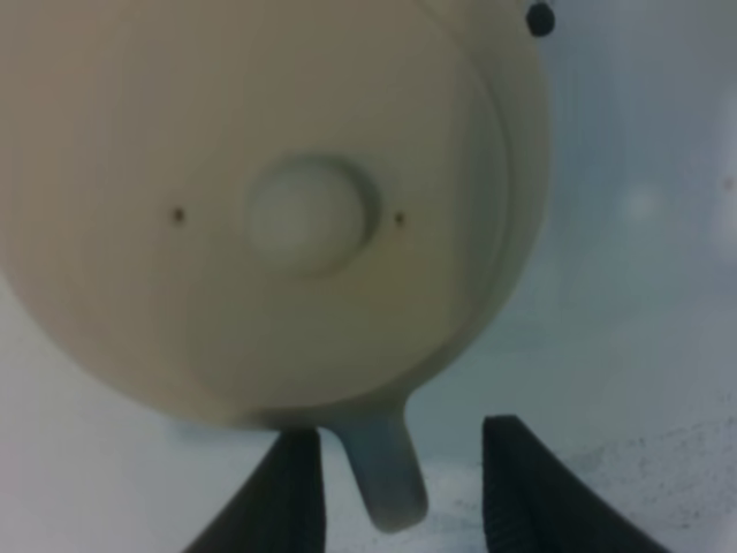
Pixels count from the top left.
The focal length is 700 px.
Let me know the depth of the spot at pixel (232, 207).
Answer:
89 millimeters.
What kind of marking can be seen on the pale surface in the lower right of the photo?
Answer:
Dark, speckled smudges
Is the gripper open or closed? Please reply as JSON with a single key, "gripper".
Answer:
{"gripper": "open"}
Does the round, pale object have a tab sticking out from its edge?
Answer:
Yes, a short tab sticks out from its rim.
